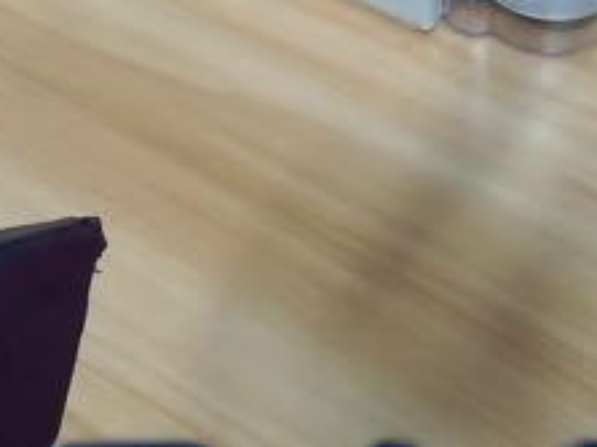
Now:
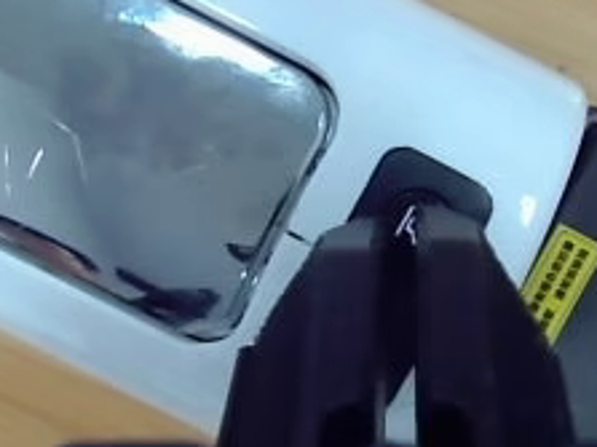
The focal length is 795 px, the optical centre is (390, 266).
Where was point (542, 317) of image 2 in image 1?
out of view
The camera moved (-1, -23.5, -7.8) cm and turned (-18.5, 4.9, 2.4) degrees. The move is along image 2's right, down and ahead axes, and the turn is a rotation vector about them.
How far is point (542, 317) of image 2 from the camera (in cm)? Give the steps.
Same point in image 1: out of view, so can't triangulate
Estimated depth ~ 18.3 cm
